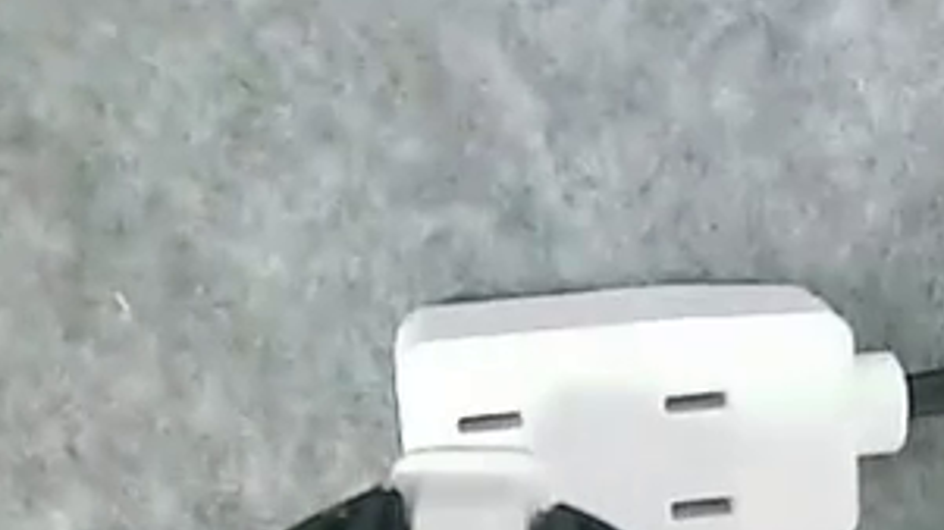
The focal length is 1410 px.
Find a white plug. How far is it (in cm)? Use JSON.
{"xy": [704, 418], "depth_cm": 15.4}
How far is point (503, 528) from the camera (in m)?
0.127
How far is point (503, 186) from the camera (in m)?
0.164
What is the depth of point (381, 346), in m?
0.167
